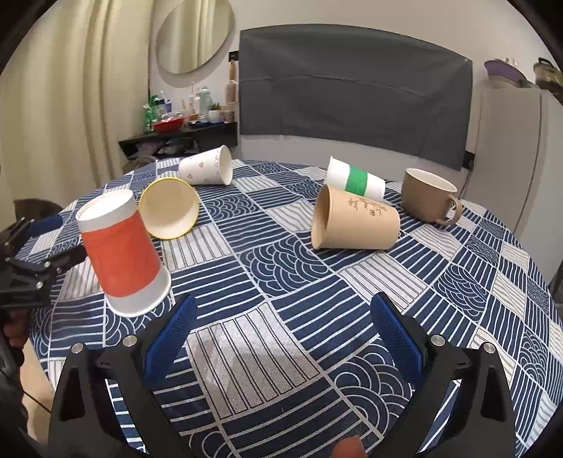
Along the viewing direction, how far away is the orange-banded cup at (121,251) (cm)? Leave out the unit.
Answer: 12.5
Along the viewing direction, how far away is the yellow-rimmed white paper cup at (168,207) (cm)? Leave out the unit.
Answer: 23.9
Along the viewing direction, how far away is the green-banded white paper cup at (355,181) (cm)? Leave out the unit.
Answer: 28.9
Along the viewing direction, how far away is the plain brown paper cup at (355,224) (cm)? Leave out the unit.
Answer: 19.9
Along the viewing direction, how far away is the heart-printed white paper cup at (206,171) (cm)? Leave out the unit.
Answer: 35.2
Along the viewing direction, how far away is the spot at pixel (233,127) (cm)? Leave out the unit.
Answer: 100.3
